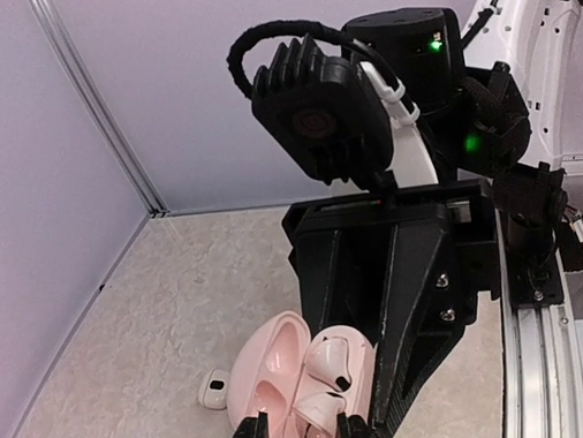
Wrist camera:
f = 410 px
- What's the grasp width for the earbud at 326,361 in millimeters?
- 13 mm
- Taking depth into account, what's the distance between the charging case at 270,379 and the earbud at 326,361 in millimeters?
- 19 mm
